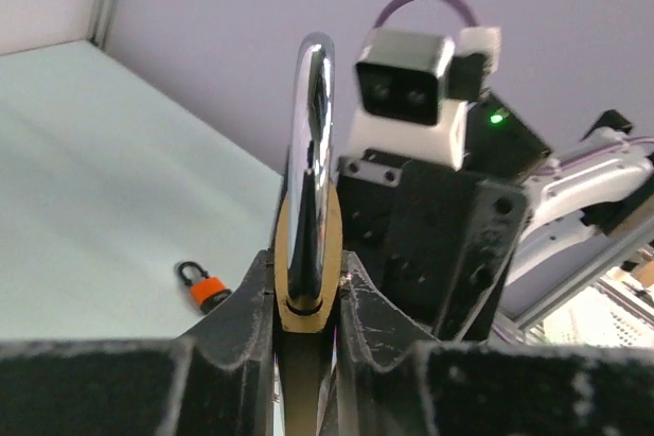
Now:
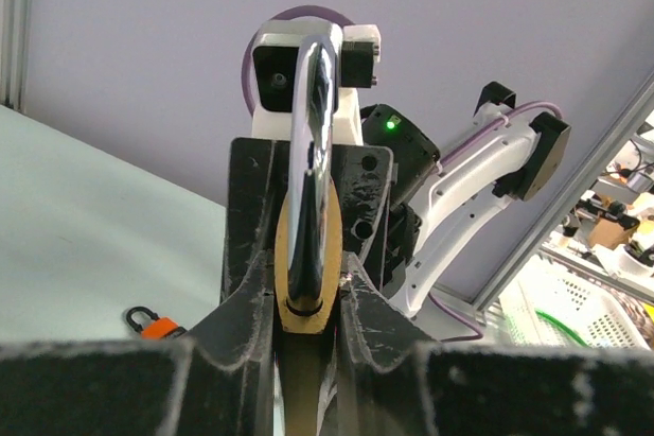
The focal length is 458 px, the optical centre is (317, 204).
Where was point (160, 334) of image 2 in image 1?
[208, 294]
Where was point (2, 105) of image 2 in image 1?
[88, 42]
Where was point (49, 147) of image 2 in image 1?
[126, 91]
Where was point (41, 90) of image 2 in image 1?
[127, 33]
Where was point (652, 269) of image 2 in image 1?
out of view
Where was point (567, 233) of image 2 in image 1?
[625, 268]
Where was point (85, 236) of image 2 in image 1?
[149, 183]
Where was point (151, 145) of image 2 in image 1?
[221, 104]
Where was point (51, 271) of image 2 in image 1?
[115, 211]
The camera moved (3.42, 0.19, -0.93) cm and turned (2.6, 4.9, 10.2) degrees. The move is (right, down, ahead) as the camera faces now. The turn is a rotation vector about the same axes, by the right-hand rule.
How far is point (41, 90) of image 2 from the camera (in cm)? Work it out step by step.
In image 1: (127, 33)
Lens distortion: small
Corrected for the turn = (127, 33) rotated by (-2.6, -4.9, -10.2) degrees = (56, 90)
Parallax in x = 56 - 41 = 15 px
Pixels from centre = 56 - 317 = -261 px
Depth = (focal length · move right - pixels from centre · move ahead) / parallax = (458 · 3.42 - (-261) · (-0.93)) / 15 = (1566.36 - 242.73) / 15 = 1323.63 / 15 = 88.2 cm
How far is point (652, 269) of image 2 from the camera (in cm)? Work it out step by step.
In image 1: out of view, so can't triangulate
Depth ≈ 127.7 cm
